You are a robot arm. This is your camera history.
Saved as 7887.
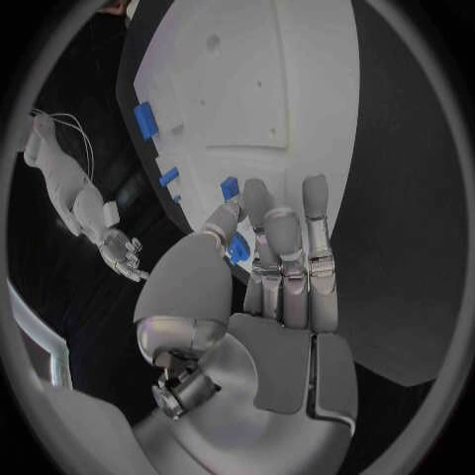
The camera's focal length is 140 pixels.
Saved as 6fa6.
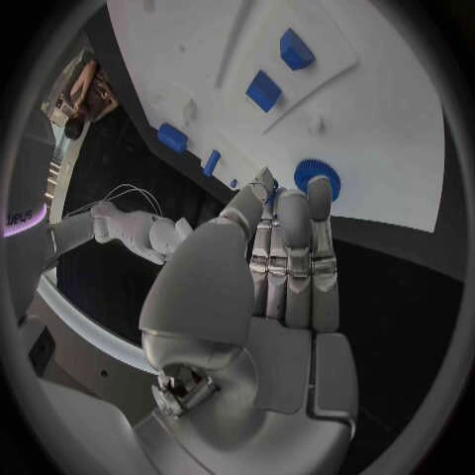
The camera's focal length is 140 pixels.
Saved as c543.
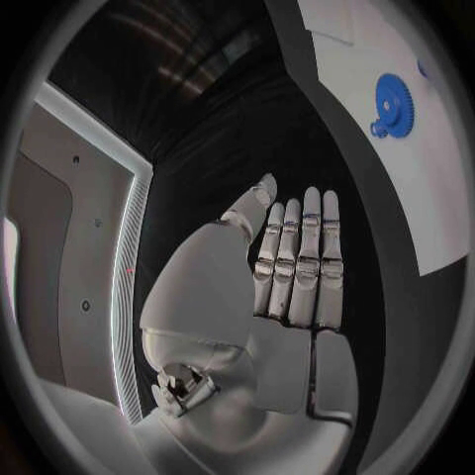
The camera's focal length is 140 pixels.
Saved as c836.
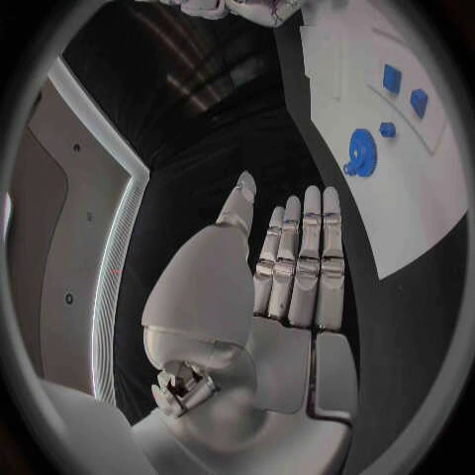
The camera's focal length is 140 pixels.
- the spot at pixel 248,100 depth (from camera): 81 centimetres.
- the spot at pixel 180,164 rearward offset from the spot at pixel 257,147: 38 centimetres.
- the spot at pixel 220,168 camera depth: 86 centimetres.
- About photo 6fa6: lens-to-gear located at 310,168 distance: 13 centimetres.
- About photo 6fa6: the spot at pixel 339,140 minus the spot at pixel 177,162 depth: -35 centimetres.
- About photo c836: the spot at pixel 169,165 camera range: 126 centimetres.
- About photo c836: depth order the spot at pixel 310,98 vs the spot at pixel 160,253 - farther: The spot at pixel 160,253.
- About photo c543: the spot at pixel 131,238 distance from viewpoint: 127 centimetres.
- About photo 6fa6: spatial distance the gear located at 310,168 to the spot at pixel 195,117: 17 centimetres.
